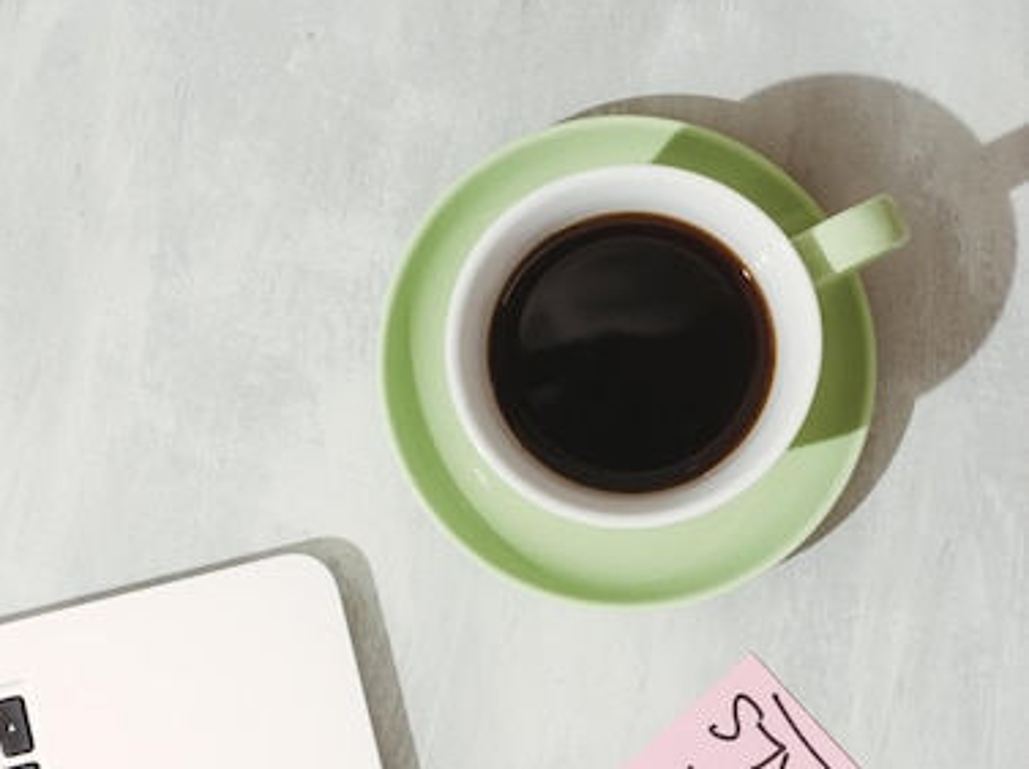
Operator: Is the green saucer more than 0.08 meters wide, edge to edge? Yes or no?
Robot: Yes.
Operator: What's the camera depth reading for the green saucer? (Unit: meters) Digits only.
Robot: 0.826
